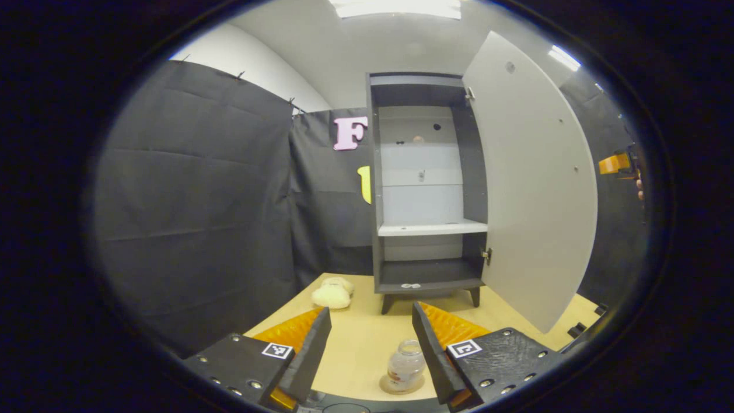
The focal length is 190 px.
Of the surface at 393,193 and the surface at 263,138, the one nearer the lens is the surface at 393,193.
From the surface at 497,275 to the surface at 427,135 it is 30.0 inches.
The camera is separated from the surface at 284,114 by 55.3 inches.
